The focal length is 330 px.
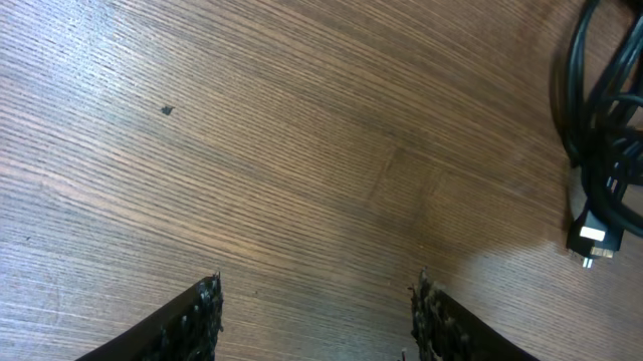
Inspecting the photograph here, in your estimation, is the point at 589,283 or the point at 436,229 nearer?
the point at 436,229

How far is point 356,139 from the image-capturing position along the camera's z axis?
0.636 feet

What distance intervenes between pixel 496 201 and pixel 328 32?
6.28 inches

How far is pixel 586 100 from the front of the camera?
22.6 centimetres

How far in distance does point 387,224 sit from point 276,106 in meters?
0.10

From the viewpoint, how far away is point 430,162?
20.9 centimetres

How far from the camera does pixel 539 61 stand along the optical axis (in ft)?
0.70

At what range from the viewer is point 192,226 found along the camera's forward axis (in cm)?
18.0

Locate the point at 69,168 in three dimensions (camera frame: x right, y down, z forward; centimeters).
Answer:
(-12.6, -0.6, 16.0)

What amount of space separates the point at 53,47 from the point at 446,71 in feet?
0.68

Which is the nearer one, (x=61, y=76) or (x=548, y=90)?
(x=61, y=76)

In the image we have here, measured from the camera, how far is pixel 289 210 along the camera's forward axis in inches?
7.54

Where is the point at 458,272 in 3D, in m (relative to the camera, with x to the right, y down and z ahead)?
(0.096, 0.064, 0.229)

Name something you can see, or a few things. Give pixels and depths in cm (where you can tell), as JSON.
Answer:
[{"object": "cables", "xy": [603, 119]}, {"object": "small plug", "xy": [589, 241], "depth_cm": 24.1}]

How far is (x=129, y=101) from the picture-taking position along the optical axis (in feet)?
0.53

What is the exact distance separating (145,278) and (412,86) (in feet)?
0.62

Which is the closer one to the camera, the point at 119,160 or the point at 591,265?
the point at 119,160

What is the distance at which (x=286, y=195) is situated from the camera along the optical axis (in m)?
0.19
